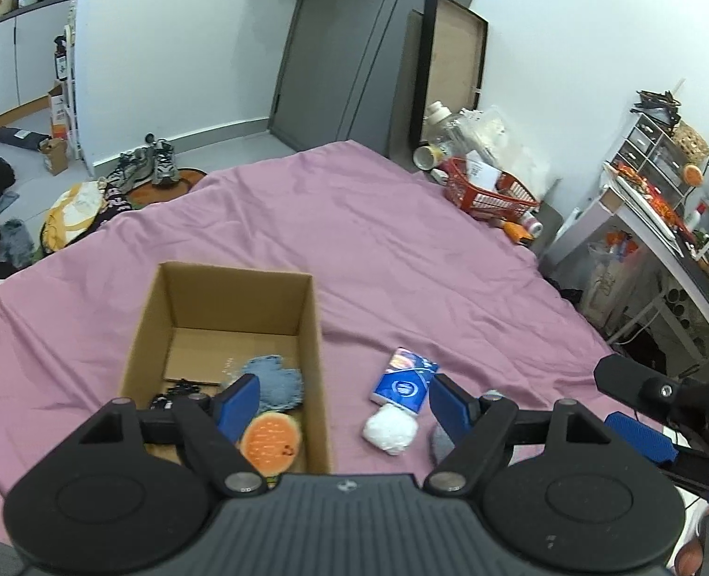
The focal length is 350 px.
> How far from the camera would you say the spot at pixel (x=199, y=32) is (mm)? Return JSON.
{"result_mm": 956}
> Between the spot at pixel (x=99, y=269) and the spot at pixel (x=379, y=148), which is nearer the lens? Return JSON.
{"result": "spot at pixel (x=99, y=269)"}
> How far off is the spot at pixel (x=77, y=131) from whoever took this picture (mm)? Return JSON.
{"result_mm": 995}
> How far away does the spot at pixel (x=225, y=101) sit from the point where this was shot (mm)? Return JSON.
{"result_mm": 1296}
